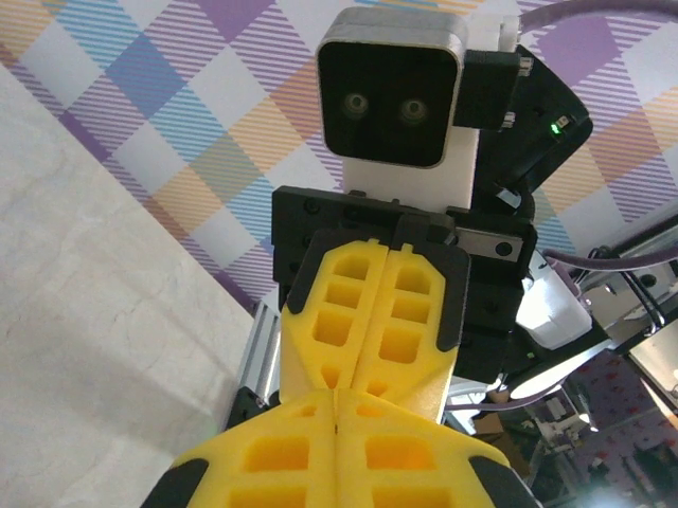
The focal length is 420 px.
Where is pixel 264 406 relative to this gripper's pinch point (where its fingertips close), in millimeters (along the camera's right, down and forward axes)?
(-100, 183, 504)

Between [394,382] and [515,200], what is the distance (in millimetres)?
158

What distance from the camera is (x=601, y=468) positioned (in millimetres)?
3222

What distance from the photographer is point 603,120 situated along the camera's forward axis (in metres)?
0.63

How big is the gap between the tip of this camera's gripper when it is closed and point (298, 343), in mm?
24

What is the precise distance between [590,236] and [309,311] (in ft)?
2.47

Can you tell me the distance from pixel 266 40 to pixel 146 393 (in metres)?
0.49

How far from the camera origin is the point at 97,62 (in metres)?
0.61

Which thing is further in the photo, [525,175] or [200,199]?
[200,199]

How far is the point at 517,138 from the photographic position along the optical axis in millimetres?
196

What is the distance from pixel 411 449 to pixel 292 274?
11.2 cm

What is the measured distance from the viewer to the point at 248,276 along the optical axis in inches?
30.13

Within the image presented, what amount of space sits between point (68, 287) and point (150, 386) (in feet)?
0.47

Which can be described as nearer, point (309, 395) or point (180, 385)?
point (309, 395)

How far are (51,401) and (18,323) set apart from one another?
8.0 centimetres

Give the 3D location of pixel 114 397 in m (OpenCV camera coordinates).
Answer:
(-0.223, 0.146, 0.422)

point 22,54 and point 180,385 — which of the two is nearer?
point 180,385

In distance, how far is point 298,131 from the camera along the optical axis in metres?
0.65

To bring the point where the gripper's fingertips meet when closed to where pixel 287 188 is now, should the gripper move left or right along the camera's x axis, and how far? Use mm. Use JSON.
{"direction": "left", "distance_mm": 19}

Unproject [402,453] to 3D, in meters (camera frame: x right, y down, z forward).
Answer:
(0.012, 0.034, 0.072)

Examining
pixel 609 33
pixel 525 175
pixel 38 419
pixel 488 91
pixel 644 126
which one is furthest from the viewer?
pixel 644 126

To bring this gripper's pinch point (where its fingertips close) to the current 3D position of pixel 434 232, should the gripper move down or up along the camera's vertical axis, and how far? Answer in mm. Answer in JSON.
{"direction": "up", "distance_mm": 43}

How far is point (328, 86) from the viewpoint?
126mm

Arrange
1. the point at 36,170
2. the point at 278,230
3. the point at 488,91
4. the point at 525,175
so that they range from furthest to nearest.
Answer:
the point at 36,170
the point at 525,175
the point at 278,230
the point at 488,91

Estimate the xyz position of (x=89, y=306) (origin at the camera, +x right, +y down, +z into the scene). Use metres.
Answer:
(-0.270, 0.057, 0.457)

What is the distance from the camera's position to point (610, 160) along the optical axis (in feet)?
2.16

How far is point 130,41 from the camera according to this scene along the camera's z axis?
59.8 centimetres
